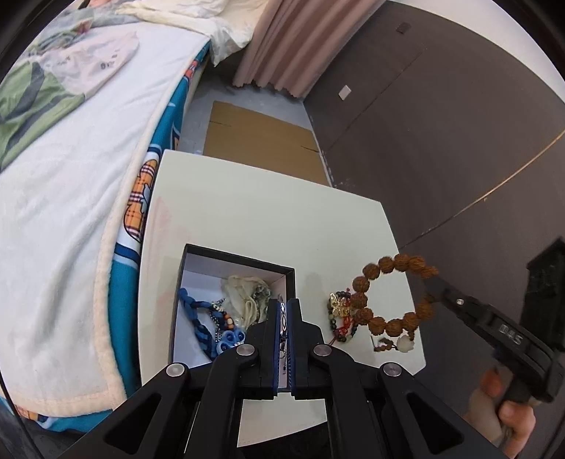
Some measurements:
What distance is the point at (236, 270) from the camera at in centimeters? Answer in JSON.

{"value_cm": 21.1}

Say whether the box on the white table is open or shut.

The box is open at the top, with its contents showing.

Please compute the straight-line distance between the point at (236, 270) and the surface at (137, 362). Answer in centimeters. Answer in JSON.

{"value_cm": 14.1}

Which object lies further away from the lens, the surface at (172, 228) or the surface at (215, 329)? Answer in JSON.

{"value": "surface at (172, 228)"}

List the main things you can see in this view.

There is a bed with a white cover, a white table, an open box holding blue and pale stringy items, a brown beaded loop, a small pile of colorful beaded items, a curtain, a flat piece of cardboard and black robot gripper parts.

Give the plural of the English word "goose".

Geese

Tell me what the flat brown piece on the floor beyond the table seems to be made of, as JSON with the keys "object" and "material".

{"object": "flat brown piece on the floor", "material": "cardboard"}

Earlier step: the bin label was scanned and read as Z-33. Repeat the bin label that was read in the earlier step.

Z-33

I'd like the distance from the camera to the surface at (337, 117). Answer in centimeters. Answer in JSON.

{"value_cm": 125.5}

